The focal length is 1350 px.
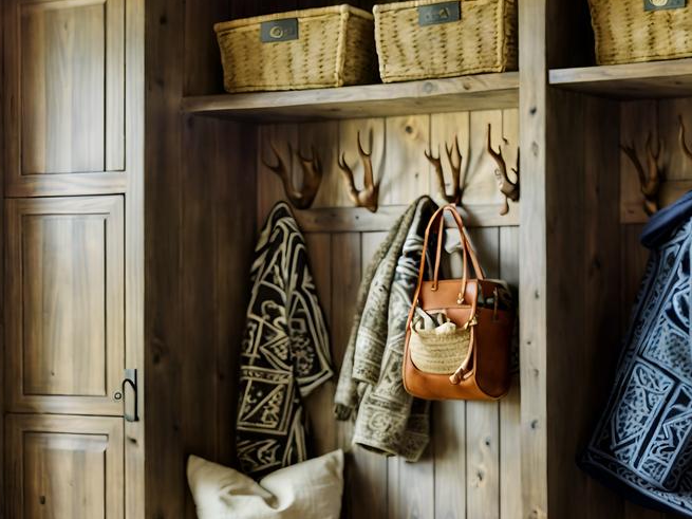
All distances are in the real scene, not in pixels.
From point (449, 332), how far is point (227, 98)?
87cm

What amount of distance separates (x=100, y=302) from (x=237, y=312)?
0.41m

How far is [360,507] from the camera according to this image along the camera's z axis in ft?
12.2

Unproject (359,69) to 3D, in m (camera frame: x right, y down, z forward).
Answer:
(0.04, -0.49, 3.44)

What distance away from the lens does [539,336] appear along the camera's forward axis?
3.05 metres

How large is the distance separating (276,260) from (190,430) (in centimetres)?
53

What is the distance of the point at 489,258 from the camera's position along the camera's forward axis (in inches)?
140

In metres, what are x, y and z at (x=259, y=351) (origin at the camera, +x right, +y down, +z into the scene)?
(-0.24, 0.26, 3.78)

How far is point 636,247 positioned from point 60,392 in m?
1.61

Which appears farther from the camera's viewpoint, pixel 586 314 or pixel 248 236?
pixel 248 236

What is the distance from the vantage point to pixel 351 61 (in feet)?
11.2

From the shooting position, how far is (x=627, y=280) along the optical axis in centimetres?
335

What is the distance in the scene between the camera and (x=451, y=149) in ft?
11.8

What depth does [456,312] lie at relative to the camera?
3.34 m

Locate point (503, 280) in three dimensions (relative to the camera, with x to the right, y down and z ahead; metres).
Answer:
(0.41, 0.05, 3.51)

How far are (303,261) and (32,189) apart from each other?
2.57ft

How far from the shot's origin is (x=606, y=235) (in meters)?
3.30

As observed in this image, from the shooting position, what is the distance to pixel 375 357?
3.56 metres

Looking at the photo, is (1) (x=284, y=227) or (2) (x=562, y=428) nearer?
(2) (x=562, y=428)

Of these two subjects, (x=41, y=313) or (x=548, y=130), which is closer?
(x=548, y=130)

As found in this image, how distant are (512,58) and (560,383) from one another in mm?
766
